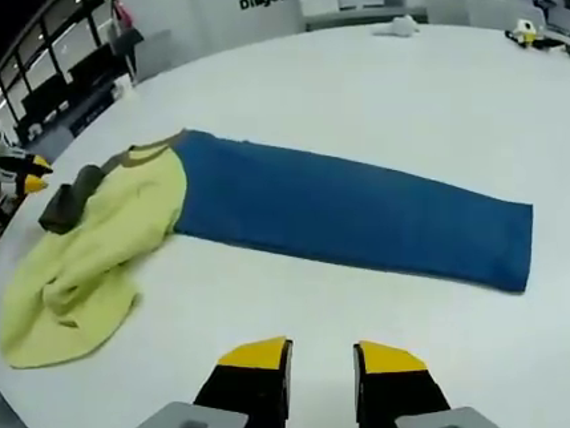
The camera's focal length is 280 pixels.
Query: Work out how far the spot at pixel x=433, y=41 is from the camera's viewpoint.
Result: About 56.9 centimeters
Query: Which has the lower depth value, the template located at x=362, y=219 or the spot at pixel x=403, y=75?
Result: The template located at x=362, y=219
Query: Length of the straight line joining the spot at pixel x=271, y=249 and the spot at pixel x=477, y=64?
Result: About 55.5 centimeters
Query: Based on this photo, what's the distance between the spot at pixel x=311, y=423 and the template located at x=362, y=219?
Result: About 14.9 centimeters
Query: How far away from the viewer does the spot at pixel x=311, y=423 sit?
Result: About 12.3 centimeters
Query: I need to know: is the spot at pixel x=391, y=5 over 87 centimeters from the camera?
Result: Yes
